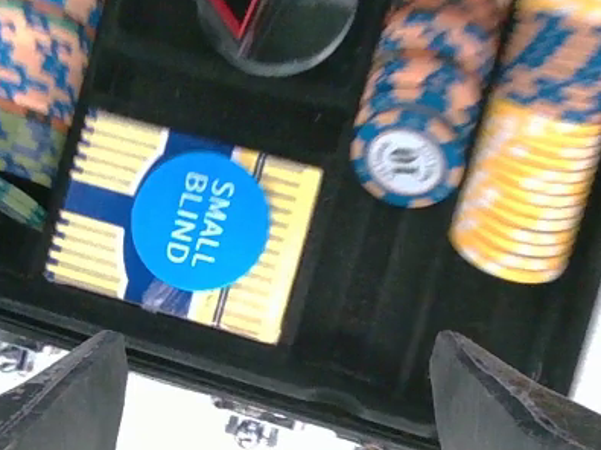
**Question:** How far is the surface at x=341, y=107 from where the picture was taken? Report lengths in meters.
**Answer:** 0.244 m

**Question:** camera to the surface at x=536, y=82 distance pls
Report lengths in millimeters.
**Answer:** 224 mm

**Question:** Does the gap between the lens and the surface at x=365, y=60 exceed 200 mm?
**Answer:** yes

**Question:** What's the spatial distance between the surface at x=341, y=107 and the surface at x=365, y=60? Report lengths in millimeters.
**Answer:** 19 mm

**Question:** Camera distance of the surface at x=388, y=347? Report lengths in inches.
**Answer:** 9.6 in

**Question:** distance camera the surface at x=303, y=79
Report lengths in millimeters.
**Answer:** 259 mm

